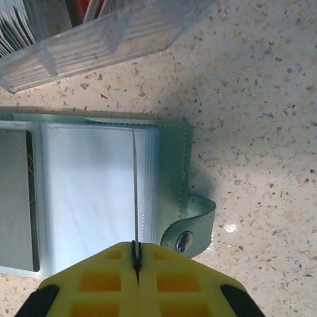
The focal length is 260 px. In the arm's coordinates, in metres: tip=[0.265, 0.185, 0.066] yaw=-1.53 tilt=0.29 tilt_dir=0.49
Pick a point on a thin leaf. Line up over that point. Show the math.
Thin leaf: pixel (135, 194)
Going straight down, the gripper lands at: (150, 203)
Offset right in the picture: about -0.009 m
Offset up in the picture: about 0.004 m
Picture right, in the arm's axes = (cos(yaw), sin(yaw)) = (cos(-1.53), sin(-1.53)) = (0.041, -0.999)
Picture up, in the arm's axes = (-sin(yaw), cos(yaw)) = (0.999, 0.041)
Move = offset right * picture right + offset up * picture up = -0.009 * (0.041, -0.999) + 0.004 * (0.999, 0.041) = (0.004, 0.009) m
Goal = tip + move = (0.265, 0.185) + (0.004, 0.009) = (0.269, 0.194) m
Distance to move = sqrt(0.004^2 + 0.009^2) = 0.010 m
Lined up before the move (within 0.02 m)? 0.010 < 0.02, so yes
